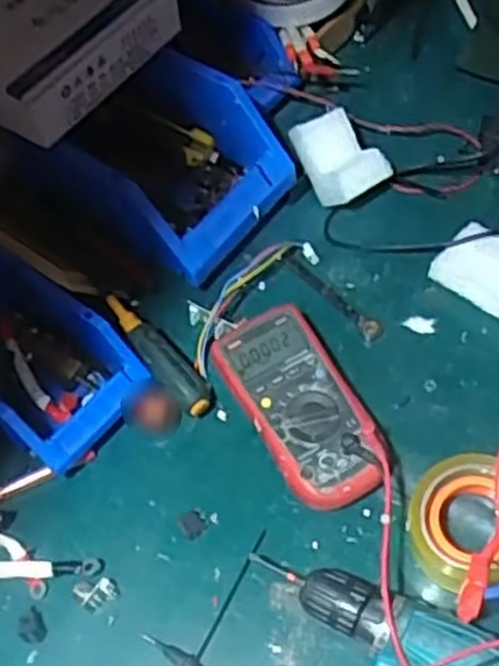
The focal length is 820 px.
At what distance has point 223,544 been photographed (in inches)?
25.59

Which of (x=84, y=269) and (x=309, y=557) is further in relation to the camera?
(x=84, y=269)

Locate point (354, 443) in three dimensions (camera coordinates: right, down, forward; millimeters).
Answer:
(81, 85, 627)

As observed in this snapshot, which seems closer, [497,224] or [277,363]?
[277,363]

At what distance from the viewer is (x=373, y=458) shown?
0.62 m

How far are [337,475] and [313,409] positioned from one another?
0.06m

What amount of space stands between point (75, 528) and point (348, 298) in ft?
1.02

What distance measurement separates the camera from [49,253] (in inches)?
29.40

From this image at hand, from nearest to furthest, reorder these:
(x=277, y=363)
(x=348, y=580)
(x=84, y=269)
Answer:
(x=348, y=580), (x=277, y=363), (x=84, y=269)

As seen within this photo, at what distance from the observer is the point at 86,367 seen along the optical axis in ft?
2.37

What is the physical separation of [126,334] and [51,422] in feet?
0.31

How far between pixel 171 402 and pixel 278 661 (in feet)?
0.75

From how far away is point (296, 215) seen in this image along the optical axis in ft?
2.64

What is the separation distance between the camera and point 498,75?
0.87m

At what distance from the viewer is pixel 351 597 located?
57.7 centimetres

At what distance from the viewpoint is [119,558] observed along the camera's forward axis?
649mm

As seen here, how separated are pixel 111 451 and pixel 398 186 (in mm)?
373

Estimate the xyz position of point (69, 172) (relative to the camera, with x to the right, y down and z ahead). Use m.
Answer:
(-0.155, -0.138, 0.747)

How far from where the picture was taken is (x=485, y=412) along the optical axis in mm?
681

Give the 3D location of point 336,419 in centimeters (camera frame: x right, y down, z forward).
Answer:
(7.0, 7.0, 65.5)

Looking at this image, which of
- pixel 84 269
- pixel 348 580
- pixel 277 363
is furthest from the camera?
pixel 84 269

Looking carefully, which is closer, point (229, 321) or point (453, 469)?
point (453, 469)

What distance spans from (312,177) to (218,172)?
90 mm
